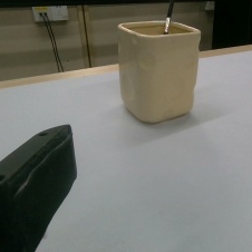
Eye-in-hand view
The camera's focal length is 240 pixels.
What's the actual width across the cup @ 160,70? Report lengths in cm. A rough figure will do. 10
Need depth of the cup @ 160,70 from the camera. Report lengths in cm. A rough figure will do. 26
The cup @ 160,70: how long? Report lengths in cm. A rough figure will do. 14
